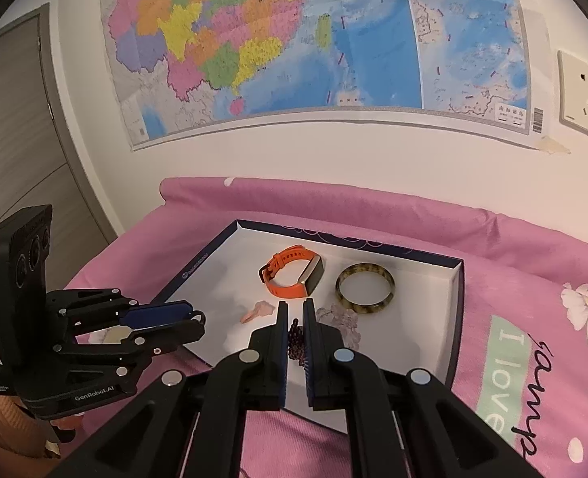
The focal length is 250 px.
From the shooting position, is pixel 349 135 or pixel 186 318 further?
pixel 349 135

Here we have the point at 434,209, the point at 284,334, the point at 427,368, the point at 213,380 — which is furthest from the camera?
the point at 434,209

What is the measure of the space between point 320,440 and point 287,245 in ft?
0.750

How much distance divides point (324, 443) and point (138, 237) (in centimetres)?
48.5

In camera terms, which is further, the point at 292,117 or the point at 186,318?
the point at 292,117

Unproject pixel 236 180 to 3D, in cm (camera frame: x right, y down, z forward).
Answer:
(-10.6, -10.9, 44.4)

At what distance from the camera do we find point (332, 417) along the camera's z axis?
0.152 meters

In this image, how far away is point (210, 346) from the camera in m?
0.223

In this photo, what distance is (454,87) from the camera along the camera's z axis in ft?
0.618

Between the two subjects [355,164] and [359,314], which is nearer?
[359,314]

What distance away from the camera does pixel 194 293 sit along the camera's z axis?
28.0 centimetres

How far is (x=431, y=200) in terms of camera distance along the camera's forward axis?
28.0 centimetres

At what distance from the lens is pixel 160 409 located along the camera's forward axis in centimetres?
4.6

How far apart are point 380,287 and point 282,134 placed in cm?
25.7

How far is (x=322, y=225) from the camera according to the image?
31.0 centimetres

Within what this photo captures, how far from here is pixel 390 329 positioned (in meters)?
0.203

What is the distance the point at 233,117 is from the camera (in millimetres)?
375

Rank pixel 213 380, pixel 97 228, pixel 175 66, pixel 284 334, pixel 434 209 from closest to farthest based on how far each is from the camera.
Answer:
pixel 213 380 < pixel 284 334 < pixel 434 209 < pixel 175 66 < pixel 97 228

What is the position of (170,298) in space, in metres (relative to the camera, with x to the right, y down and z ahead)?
(-0.148, 0.070, 0.264)

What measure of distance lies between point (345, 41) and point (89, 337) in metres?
0.514

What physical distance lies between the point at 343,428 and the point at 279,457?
0.178ft

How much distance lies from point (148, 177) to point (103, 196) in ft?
2.527

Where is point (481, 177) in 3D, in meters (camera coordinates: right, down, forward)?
(0.225, -0.076, 0.228)
